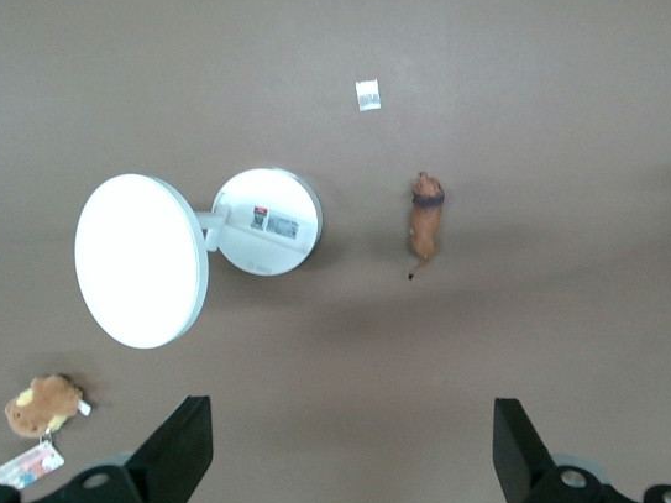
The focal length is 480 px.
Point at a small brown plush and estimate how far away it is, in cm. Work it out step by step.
Location: (38, 413)
Edges: (32, 381), (56, 429)
Size in pixels = sqrt((56 - 32)**2 + (429 - 381)**2) = 54 px
Actual size ~ 6.3 cm
Depth = focal length * actual size / size in pixels = 480 * 6.3 / 54 = 56.0 cm
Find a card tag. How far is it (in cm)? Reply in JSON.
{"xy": [41, 460], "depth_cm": 59.9}
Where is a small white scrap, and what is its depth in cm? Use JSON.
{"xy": [368, 95], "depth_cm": 52.9}
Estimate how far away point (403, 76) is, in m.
0.527
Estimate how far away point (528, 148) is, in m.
0.540
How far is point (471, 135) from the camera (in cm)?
53.7
